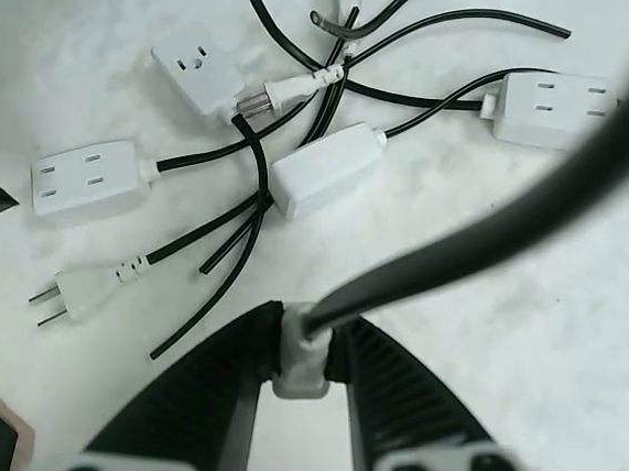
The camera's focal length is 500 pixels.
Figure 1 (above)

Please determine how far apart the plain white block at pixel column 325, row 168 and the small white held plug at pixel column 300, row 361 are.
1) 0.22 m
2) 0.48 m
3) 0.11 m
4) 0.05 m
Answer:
3
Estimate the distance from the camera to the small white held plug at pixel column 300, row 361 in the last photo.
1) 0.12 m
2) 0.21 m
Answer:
1
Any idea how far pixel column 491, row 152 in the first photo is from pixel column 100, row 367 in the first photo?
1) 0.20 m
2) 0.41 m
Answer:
1
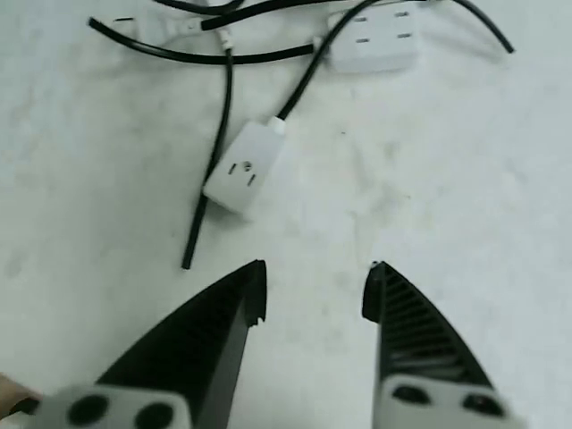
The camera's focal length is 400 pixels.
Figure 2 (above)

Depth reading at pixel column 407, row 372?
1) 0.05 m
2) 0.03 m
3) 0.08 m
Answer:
3
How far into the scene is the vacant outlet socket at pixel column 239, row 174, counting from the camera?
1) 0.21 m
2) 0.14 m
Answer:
1
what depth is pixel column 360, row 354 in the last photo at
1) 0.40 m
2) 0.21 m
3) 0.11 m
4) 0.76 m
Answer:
2
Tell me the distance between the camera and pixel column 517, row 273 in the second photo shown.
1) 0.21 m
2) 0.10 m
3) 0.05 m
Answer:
1
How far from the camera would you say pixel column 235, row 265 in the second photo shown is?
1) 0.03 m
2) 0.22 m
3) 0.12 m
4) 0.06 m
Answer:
2
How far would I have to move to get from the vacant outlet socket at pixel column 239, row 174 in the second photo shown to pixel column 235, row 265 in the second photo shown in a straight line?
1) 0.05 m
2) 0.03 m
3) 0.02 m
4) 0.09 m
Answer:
1
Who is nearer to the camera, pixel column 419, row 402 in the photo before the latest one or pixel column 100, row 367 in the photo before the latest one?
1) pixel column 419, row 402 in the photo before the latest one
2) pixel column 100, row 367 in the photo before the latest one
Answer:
1
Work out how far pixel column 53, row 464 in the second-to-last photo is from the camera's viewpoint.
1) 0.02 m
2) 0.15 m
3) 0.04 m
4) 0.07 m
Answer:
4
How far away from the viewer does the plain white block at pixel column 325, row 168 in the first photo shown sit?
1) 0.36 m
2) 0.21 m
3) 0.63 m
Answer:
2
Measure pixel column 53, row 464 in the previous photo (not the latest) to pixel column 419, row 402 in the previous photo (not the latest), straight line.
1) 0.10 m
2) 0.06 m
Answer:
2
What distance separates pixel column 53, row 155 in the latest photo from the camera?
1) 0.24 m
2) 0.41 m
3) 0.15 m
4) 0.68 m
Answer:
1
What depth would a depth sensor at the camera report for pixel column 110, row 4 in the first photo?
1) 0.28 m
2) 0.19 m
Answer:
1
